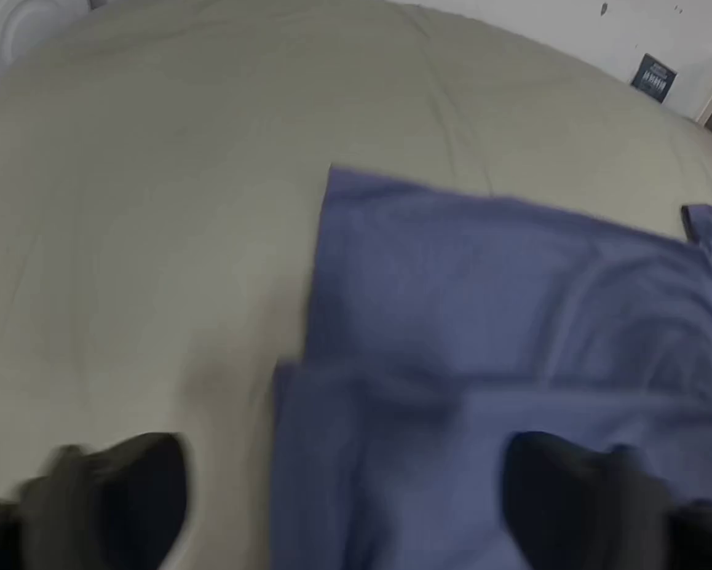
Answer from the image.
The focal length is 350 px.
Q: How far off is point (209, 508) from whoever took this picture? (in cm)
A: 14.2 cm.
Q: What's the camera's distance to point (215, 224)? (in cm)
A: 23.3 cm.
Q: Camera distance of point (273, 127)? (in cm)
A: 29.9 cm.
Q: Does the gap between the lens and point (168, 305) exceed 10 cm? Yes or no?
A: Yes.
